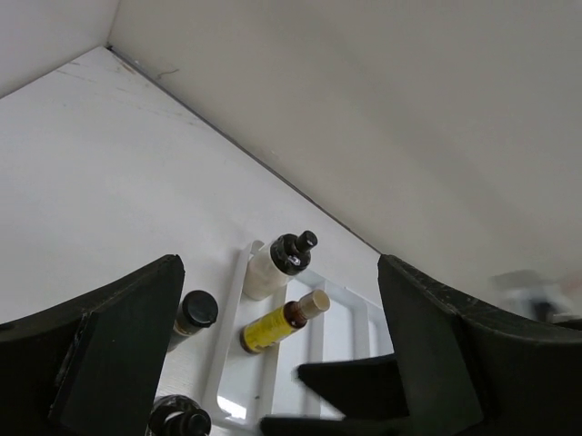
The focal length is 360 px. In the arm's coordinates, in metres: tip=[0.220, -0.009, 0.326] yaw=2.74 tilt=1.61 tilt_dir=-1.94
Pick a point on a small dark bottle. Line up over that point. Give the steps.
Small dark bottle: at (198, 308)
Going straight down, the gripper lands at: (79, 417)
Error right in the image: about 0.058 m
Error up in the image: about 0.092 m
Image right, in the arm's axes = (cos(yaw), sin(yaw)) = (cos(2.74), sin(2.74)) = (-0.920, 0.391)
Image up, in the arm's axes = (-sin(yaw), cos(yaw)) = (-0.391, -0.920)
Move = error right * image right + error up * image up = 0.058 * (-0.920, 0.391) + 0.092 * (-0.391, -0.920) = (-0.089, -0.062) m
Target = tip + move = (0.220, -0.009) + (-0.089, -0.062) = (0.131, -0.071) m
Length of the move = sqrt((-0.089)^2 + (-0.062)^2) = 0.108 m
Lined up before moving (within 0.02 m)? 0.108 >= 0.02, so no
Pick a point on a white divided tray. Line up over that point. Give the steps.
White divided tray: at (249, 386)
Going straight down, the gripper lands at: (79, 417)
Error right in the image: about 0.188 m
Error up in the image: about 0.065 m
Image right, in the arm's axes = (cos(yaw), sin(yaw)) = (cos(2.74), sin(2.74)) = (-0.920, 0.391)
Image up, in the arm's axes = (-sin(yaw), cos(yaw)) = (-0.391, -0.920)
Move = error right * image right + error up * image up = 0.188 * (-0.920, 0.391) + 0.065 * (-0.391, -0.920) = (-0.198, 0.014) m
Target = tip + move = (0.220, -0.009) + (-0.198, 0.014) = (0.022, 0.005) m
Length of the move = sqrt((-0.198)^2 + 0.014^2) = 0.198 m
Lined up before moving (within 0.02 m)? 0.198 >= 0.02, so no
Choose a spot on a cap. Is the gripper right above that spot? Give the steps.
Cap: at (314, 303)
Going straight down, the gripper lands at: (79, 417)
Error right in the image: about 0.175 m
Error up in the image: about 0.117 m
Image right, in the arm's axes = (cos(yaw), sin(yaw)) = (cos(2.74), sin(2.74)) = (-0.920, 0.391)
Image up, in the arm's axes = (-sin(yaw), cos(yaw)) = (-0.391, -0.920)
Move = error right * image right + error up * image up = 0.175 * (-0.920, 0.391) + 0.117 * (-0.391, -0.920) = (-0.207, -0.039) m
Target = tip + move = (0.220, -0.009) + (-0.207, -0.039) = (0.013, -0.048) m
Length of the move = sqrt((-0.207)^2 + (-0.039)^2) = 0.211 m
Lined up (within 0.02 m)? 0.211 >= 0.02, so no
